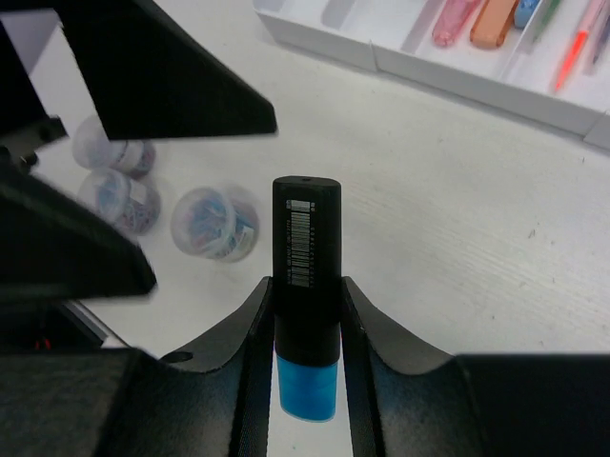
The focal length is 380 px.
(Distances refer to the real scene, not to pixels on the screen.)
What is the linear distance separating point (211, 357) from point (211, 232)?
247mm

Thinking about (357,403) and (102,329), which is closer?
(357,403)

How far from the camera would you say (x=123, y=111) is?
14.6cm

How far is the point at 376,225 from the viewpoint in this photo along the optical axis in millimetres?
314

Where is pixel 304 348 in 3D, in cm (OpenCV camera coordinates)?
(-0.3, 4.3, 14.0)

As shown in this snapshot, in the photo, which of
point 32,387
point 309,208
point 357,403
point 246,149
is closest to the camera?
point 32,387

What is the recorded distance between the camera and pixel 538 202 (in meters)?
0.28

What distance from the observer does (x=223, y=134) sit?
5.51 inches

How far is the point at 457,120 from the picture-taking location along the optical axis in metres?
0.31

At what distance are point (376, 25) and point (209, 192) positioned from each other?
8.52 inches

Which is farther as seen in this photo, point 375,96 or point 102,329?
point 102,329

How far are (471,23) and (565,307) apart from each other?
0.24m

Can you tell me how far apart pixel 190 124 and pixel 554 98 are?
242 mm

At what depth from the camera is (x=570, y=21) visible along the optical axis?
286 mm

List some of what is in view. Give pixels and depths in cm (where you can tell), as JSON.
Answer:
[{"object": "blue highlighter", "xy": [305, 239], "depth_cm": 12.8}, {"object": "clear tubs", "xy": [212, 222]}]

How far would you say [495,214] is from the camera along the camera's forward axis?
0.28m

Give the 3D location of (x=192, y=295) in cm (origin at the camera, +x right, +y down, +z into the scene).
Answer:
(-11.7, 5.9, 36.2)

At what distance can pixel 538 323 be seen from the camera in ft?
0.86
